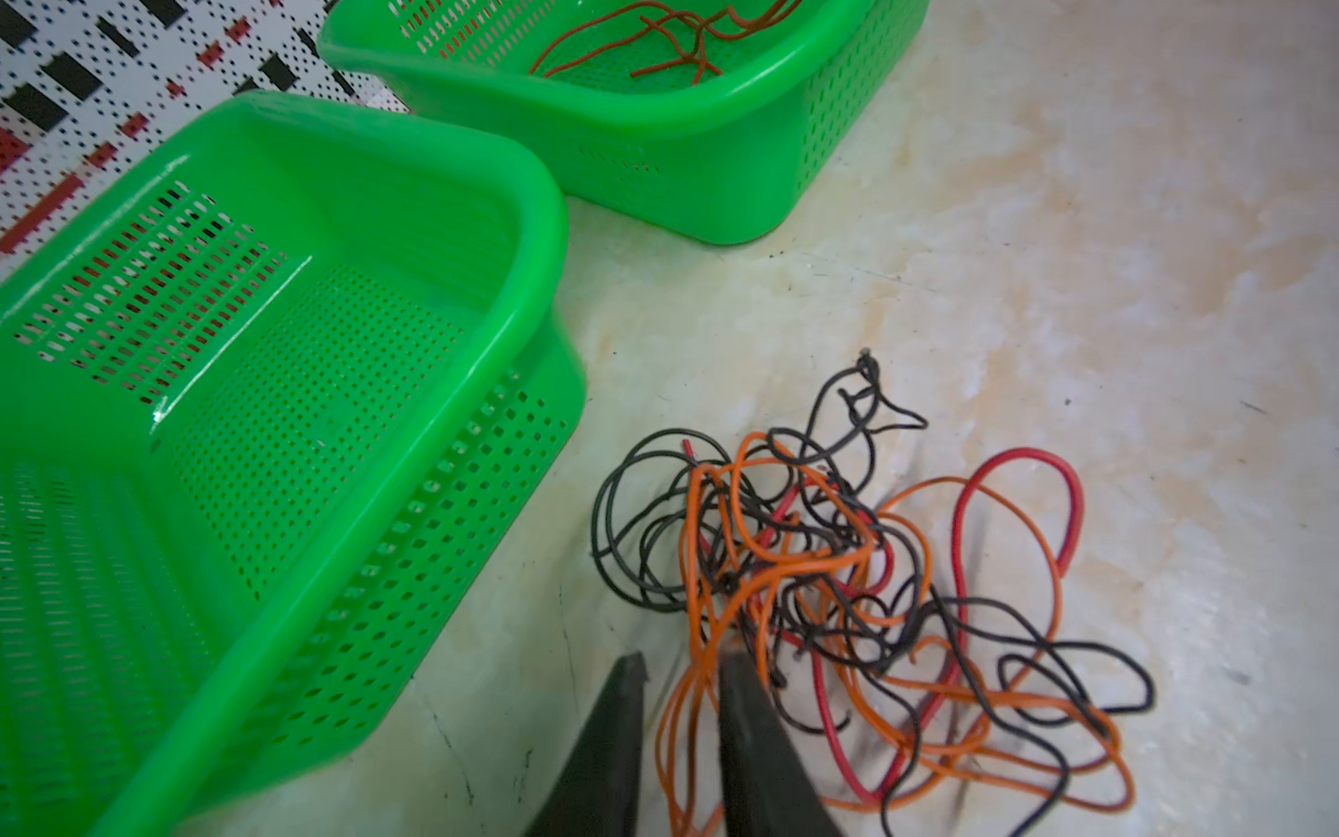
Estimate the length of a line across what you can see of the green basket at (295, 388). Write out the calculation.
True span ~ 32.0 cm
Edge pixels: (292, 96), (292, 775)
Span in pixels = 775 - 96 = 679 px
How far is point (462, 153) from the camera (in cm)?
18.8
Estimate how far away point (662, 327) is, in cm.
24.4
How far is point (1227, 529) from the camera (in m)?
0.143
